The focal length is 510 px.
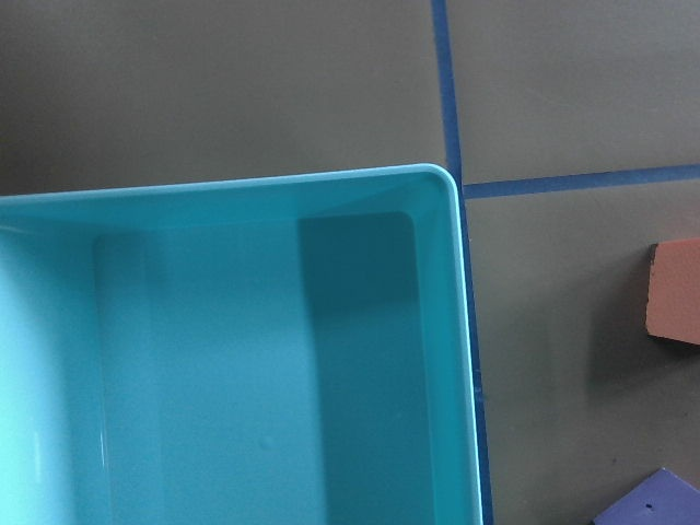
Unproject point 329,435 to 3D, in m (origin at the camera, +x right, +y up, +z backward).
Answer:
(-0.014, -0.116, -0.345)

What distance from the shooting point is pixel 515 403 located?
1.127 ft

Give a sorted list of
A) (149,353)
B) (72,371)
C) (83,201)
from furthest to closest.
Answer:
(149,353) → (72,371) → (83,201)

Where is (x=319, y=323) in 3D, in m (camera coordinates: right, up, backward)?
(-0.021, -0.039, -0.346)

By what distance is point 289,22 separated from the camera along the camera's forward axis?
1.145 feet

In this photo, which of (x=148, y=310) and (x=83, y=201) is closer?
(x=83, y=201)

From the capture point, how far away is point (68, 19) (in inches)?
13.91

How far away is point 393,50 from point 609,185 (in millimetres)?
173

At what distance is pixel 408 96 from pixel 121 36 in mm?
203

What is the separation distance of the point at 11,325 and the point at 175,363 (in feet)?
0.334

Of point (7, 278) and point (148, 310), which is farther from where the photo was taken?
point (148, 310)

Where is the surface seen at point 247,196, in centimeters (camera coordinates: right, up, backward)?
(-5.4, 3.6, -26.5)

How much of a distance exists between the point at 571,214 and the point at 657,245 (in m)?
0.059

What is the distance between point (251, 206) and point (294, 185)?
5.5 cm

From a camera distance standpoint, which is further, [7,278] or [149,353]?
[149,353]

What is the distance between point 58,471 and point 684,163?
17.75 inches

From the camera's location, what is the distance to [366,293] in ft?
1.132

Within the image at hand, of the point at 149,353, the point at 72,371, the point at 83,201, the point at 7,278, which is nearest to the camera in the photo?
the point at 83,201

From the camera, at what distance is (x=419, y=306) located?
34.4cm

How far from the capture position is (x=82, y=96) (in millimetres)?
352

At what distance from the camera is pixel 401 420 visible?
344 mm

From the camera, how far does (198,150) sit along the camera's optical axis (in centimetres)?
35.0

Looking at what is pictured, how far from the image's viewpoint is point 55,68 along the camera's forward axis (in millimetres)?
353
